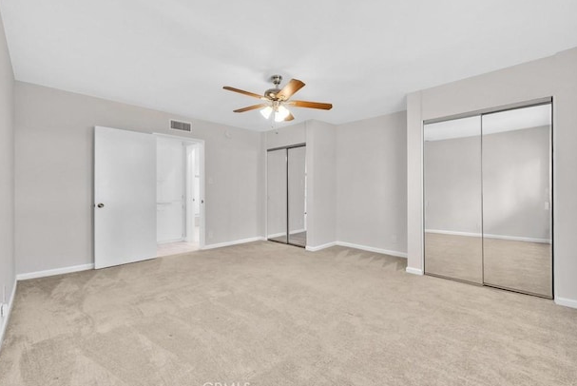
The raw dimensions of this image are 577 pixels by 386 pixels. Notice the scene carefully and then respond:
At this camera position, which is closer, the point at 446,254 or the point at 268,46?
the point at 268,46

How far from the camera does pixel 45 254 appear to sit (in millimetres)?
3629

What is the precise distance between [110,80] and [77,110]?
37.7 inches

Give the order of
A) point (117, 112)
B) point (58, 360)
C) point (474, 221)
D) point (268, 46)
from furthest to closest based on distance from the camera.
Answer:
point (117, 112) → point (474, 221) → point (268, 46) → point (58, 360)

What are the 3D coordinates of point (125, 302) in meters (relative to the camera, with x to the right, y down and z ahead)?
(-1.71, 1.16, 2.79)

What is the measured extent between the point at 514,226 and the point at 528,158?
0.82 metres

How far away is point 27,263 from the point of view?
351cm

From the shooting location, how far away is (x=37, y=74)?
3288 millimetres

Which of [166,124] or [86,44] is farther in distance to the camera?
[166,124]

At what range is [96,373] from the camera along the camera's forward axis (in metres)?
1.71

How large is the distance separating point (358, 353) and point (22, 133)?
471cm

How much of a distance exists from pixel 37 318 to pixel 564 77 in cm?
569

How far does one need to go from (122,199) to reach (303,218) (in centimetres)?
331

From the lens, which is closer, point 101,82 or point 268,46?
point 268,46

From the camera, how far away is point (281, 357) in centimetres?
186

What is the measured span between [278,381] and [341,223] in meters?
4.16

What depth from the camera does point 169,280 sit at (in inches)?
136

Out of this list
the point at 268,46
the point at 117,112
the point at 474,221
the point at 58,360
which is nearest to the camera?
the point at 58,360

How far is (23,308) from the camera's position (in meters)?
2.66

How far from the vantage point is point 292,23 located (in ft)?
7.23

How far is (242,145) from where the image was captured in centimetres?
597

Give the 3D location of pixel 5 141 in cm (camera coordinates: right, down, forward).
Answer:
(-273, -50, 257)

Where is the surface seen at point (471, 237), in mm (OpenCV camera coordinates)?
(2447, 588, 3430)
